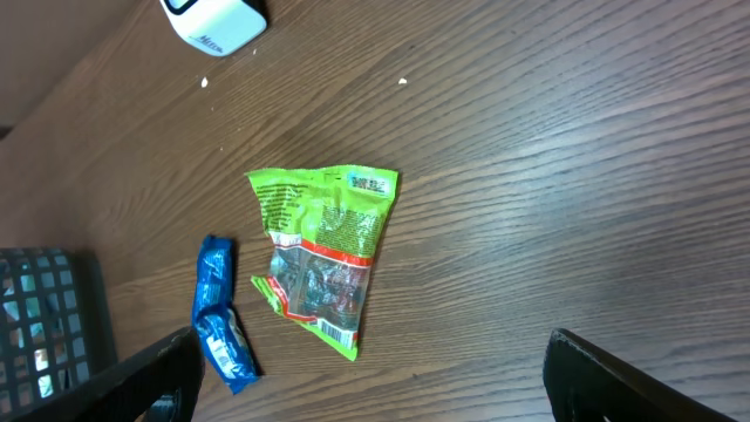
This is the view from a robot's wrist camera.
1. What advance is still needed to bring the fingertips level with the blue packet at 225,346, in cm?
Roughly 26.0 centimetres
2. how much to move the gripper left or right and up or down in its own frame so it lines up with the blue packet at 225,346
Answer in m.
Left by 0.171 metres, down by 0.256 metres
